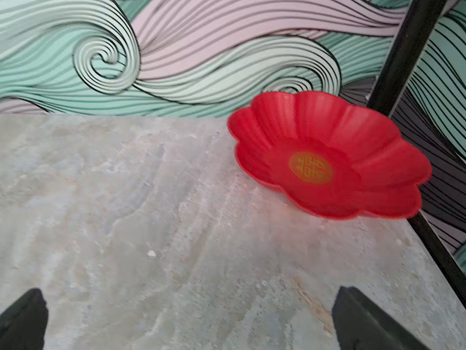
How far is the red flower-shaped fruit bowl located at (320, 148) from my fingertips? Answer in a sentence. Answer: The separation between the fingertips and the red flower-shaped fruit bowl measures 17 inches.
